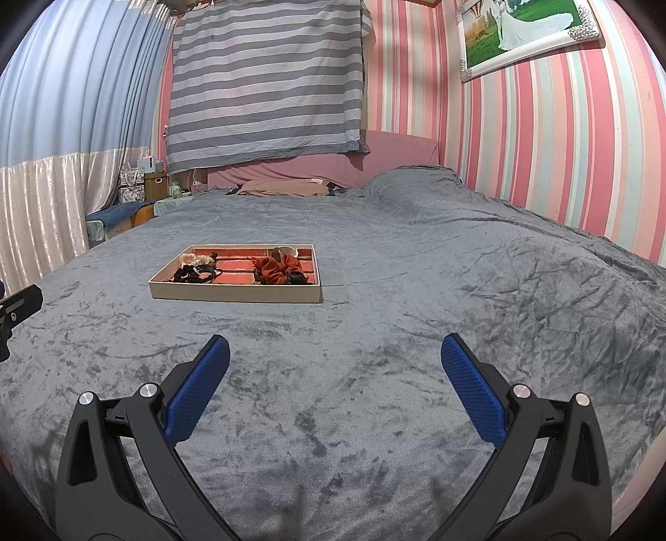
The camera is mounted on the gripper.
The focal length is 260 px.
Operator: For this image, determine the depth of the spot at pixel [439, 96]. Reply in plain English.
Robot: Roughly 1.85 m.
Operator: From the camera, how far is the spot at pixel [282, 216]? Reply in plain English.
Robot: Close to 1.09 m.
Operator: Guess how far the spot at pixel [374, 197] is from the lens. Reply in plain English.
Robot: It's about 1.64 m away.
Operator: Need the closer of the spot at pixel [408, 407] and the spot at pixel [403, 169] to the camera. Reply in plain English.
Robot: The spot at pixel [408, 407], by the look of it.
Operator: The spot at pixel [418, 158] is how far from the camera? Reply in plain English.
Robot: The camera is 1.98 m from the spot at pixel [418, 158].
Operator: Estimate the real-world distance between the spot at pixel [374, 197] and the spot at pixel [349, 113]. Reply in plain English.
Robot: About 0.77 m.
Operator: Tell me the distance from the viewpoint to the spot at pixel [349, 113]. Reply in plain English.
Robot: Maybe 1.76 m.
